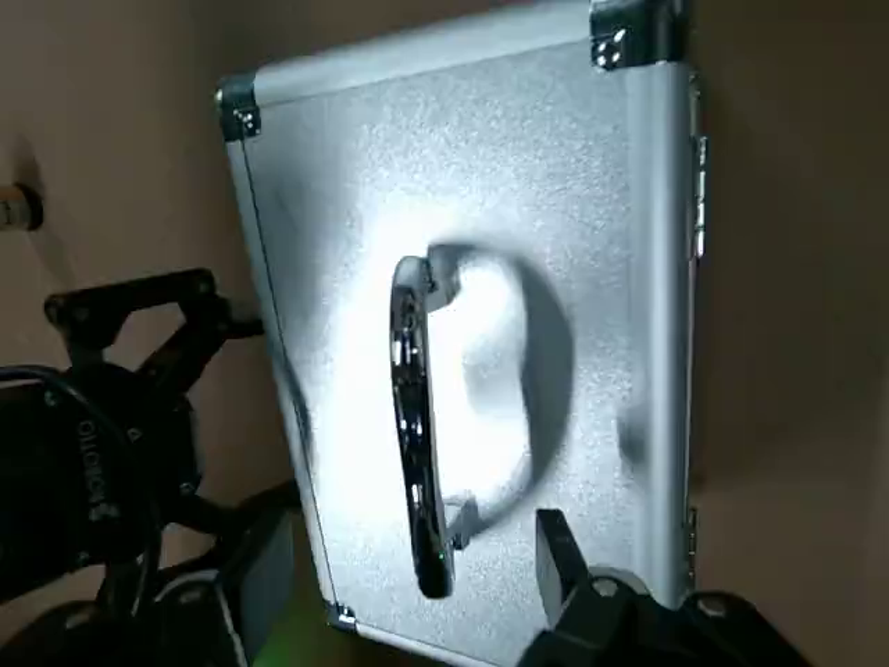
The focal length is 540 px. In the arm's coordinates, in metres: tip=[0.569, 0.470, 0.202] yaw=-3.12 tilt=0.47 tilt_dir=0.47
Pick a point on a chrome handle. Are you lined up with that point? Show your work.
Chrome handle: at (414, 432)
Where the gripper would land: (419, 520)
Gap right in the picture ≈ 0.000 m
Gap up in the picture ≈ 0.028 m
Picture right, in the arm's axes = (cos(yaw), sin(yaw)) = (cos(-3.12), sin(-3.12)) = (-1.000, -0.022)
Picture up, in the arm's axes = (-sin(yaw), cos(yaw)) = (0.022, -1.000)
Move = gap right * picture right + gap up * picture up = 0.000 * (-1.000, -0.022) + 0.028 * (0.022, -1.000) = (0.001, -0.028) m
New position = tip + move = (0.569, 0.470) + (0.001, -0.028) = (0.570, 0.442) m
Distance to move = sqrt(0.001^2 + (-0.028)^2) = 0.028 m
Lined up (within 0.02 m)? 0.028 >= 0.02, so no
